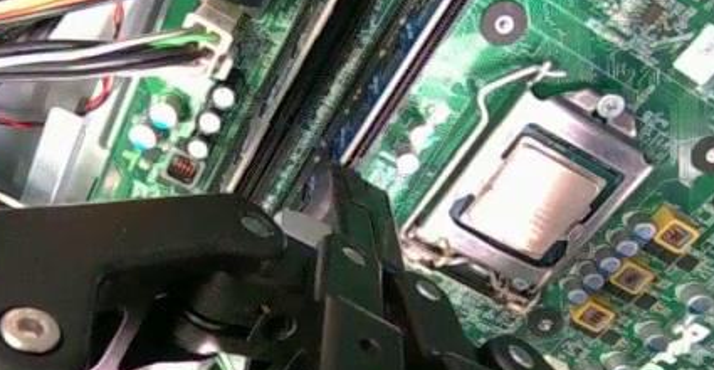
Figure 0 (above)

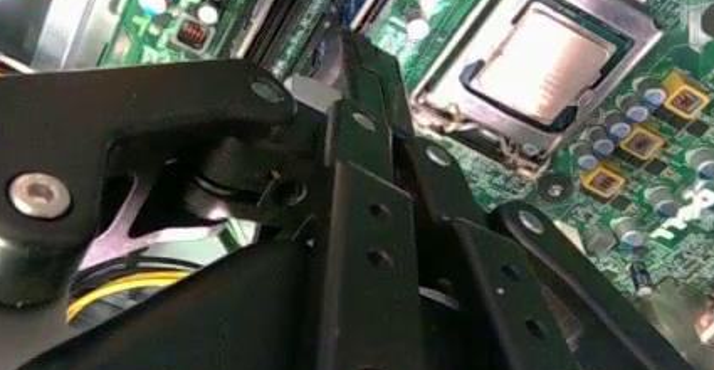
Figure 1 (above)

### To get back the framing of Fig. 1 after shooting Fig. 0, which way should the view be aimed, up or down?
down

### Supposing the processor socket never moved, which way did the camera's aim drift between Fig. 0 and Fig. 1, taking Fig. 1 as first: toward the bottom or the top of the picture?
the top

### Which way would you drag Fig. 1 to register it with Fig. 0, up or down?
down

